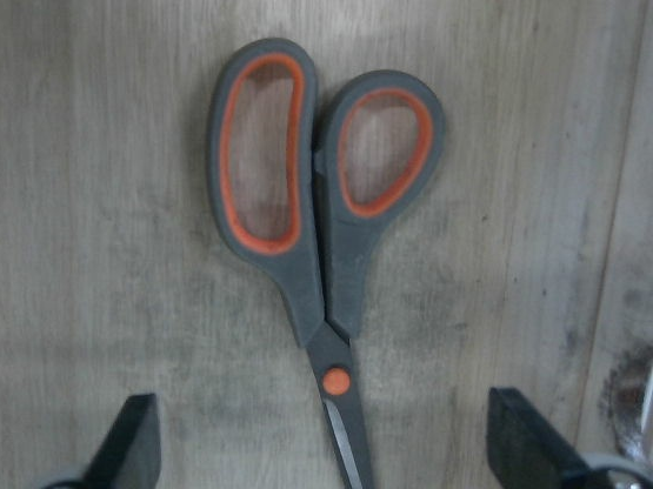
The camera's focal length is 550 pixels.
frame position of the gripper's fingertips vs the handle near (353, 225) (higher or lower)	lower
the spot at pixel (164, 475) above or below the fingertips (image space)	below
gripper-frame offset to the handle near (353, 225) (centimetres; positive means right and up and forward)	[+1, +5, +3]
